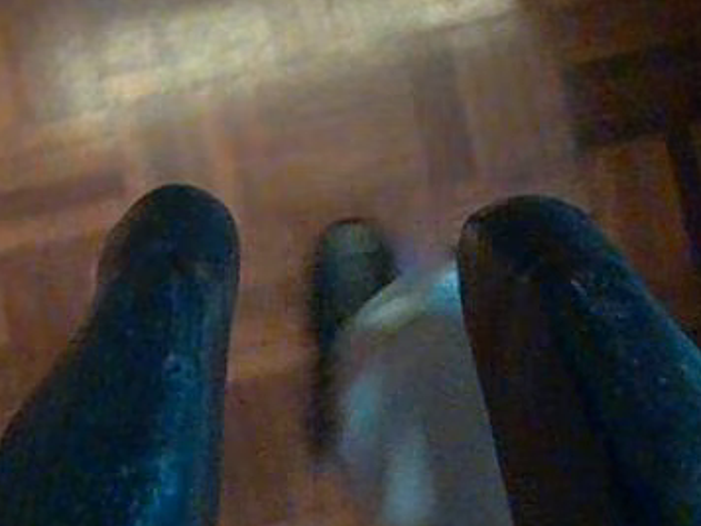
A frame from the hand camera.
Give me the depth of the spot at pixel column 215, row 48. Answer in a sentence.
The estimated depth of the spot at pixel column 215, row 48 from the camera is 64.0 centimeters.
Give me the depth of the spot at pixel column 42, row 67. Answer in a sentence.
The estimated depth of the spot at pixel column 42, row 67 from the camera is 63.4 centimeters.
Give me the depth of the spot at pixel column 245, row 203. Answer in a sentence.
The estimated depth of the spot at pixel column 245, row 203 from the camera is 65.3 centimeters.
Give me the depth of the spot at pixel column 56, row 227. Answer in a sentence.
The estimated depth of the spot at pixel column 56, row 227 from the camera is 64.6 centimeters.
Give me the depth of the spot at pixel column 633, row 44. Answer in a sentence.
The estimated depth of the spot at pixel column 633, row 44 from the camera is 65.5 centimeters.
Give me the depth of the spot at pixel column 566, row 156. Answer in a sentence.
The estimated depth of the spot at pixel column 566, row 156 from the camera is 66.1 centimeters.
